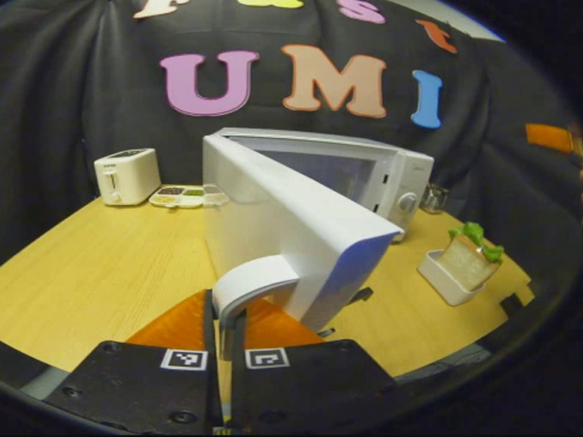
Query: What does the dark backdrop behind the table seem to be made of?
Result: It seems to be made of black fabric.
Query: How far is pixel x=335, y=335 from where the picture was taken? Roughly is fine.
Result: Approximately 0.30 m.
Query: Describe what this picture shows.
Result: A gripper with orange fingers holds the handle of a white microwave's open door on a table, with a toaster, a sandwich in a white container and colourful letters on a dark backdrop.
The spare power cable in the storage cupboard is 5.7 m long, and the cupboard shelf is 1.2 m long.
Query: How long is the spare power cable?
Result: The spare power cable is 5.7 m long.
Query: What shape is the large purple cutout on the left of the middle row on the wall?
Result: The letter U
